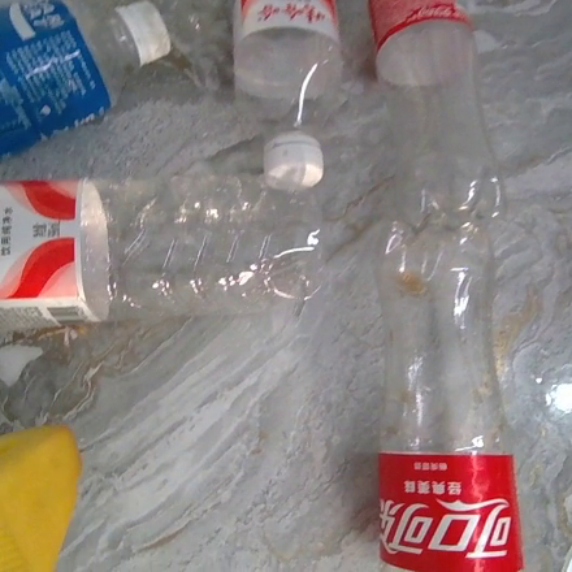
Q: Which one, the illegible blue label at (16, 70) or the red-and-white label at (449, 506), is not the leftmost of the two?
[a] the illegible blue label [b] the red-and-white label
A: b
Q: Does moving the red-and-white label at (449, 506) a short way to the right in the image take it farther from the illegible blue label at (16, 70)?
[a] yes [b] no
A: a
